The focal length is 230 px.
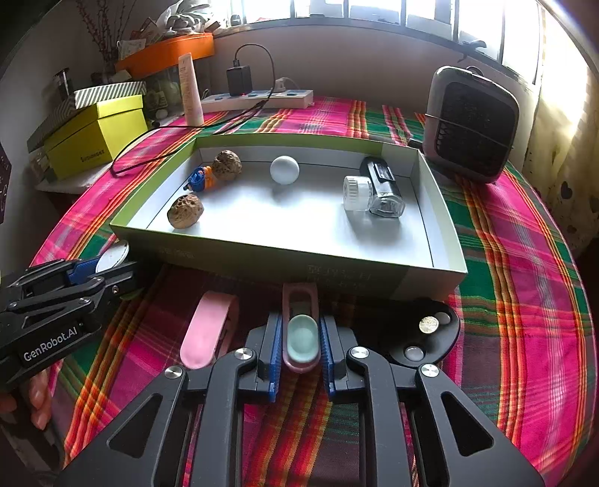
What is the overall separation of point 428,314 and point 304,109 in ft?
1.300

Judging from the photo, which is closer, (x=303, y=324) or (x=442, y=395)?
(x=442, y=395)

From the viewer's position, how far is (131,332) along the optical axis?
0.119 metres

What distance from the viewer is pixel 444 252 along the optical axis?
12.8 cm

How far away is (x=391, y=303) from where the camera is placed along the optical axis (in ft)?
0.423

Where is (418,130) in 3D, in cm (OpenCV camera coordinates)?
(21.3, -21.3, 32.4)

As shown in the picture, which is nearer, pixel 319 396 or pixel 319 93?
pixel 319 396

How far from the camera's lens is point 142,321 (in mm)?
124

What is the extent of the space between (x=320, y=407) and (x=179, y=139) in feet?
1.315

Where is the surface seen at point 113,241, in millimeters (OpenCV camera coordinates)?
(-182, -9, 174)

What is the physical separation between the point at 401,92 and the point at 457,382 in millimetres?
595

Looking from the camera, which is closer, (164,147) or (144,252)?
(144,252)

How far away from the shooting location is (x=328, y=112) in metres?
0.356

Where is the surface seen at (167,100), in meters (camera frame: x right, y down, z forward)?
(-0.335, -0.388, 0.427)

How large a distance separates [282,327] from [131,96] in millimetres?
543

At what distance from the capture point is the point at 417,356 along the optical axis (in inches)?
3.61

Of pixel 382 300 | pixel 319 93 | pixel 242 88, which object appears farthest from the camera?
pixel 319 93

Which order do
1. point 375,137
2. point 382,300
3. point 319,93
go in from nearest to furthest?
1. point 382,300
2. point 375,137
3. point 319,93

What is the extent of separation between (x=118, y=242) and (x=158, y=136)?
337 mm

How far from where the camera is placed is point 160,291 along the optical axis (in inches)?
5.50

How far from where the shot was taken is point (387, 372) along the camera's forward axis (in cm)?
6.7

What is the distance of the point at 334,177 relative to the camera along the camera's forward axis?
0.691 feet
